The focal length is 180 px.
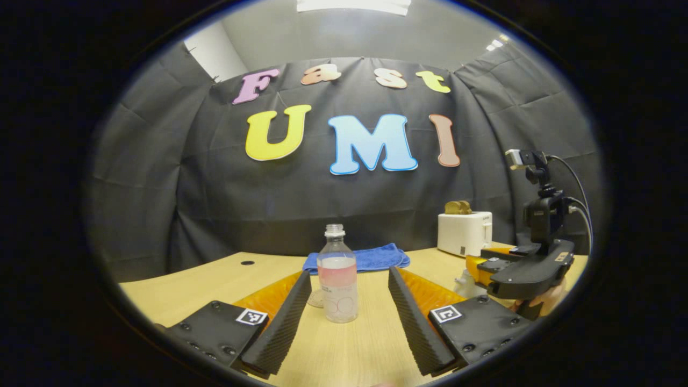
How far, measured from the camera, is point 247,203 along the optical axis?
700 millimetres

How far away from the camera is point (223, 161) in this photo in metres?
0.72

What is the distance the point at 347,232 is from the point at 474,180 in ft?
2.25

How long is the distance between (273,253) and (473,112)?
4.692 ft

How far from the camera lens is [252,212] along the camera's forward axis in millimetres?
697

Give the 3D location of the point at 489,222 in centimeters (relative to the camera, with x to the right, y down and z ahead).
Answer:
(49.5, 10.0, 42.8)

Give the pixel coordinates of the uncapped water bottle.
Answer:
(337, 279)

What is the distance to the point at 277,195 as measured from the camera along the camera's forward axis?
2.294 ft

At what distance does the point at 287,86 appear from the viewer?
2.645 feet

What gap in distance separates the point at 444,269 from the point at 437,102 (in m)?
0.93

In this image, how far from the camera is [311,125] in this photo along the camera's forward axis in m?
0.73

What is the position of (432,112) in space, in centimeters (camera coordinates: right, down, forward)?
(46.1, -50.5, 71.7)

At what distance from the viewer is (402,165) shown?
0.69 metres

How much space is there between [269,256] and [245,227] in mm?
188

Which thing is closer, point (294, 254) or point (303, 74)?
point (294, 254)

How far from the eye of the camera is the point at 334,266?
0.24 m

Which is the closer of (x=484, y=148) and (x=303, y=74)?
(x=484, y=148)
